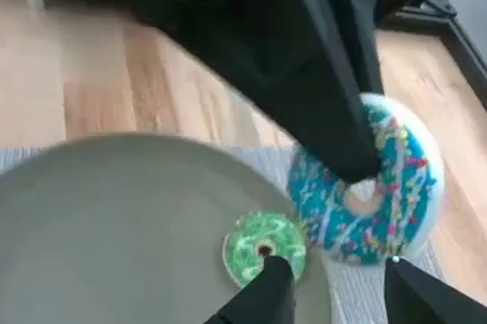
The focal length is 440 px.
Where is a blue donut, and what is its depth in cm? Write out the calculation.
Location: (361, 236)
Edges: (309, 240), (430, 136)
Apparent size = √((430 − 309)² + (240 − 136)²) = 160 px
Physical size ≈ 4.5 cm
Distance = focal length × physical size / apparent size = 440 × 4.5 / 160 = 12.4 cm
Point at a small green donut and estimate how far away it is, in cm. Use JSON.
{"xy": [264, 236], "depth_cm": 26.1}
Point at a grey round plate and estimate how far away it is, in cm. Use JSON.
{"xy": [74, 278], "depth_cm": 22.9}
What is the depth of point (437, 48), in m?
0.504
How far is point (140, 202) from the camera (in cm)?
26.3
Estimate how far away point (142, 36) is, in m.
0.347
